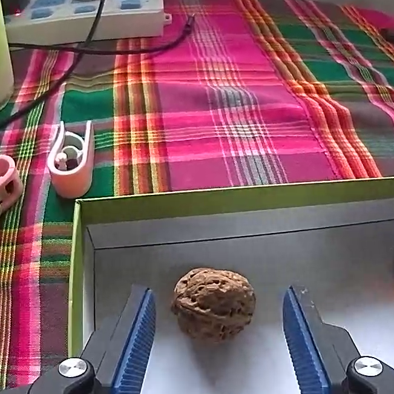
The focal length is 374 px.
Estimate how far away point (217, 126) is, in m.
0.228
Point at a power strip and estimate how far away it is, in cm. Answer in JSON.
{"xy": [86, 11], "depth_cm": 27.8}
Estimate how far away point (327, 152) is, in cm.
22.4
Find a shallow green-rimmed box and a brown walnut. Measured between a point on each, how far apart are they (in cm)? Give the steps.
Shallow green-rimmed box: at (279, 192), depth ≈ 15.7 cm
Brown walnut: at (213, 302), depth ≈ 12.7 cm
Offset in the image plane ≈ 4.8 cm
Depth offset = 15.7 − 12.7 = 3.0 cm
Straight-line distance = √(offset in the image plane² + depth offset²) = √(4.8² + 3.0²) = 5.7 cm
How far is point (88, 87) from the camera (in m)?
0.243
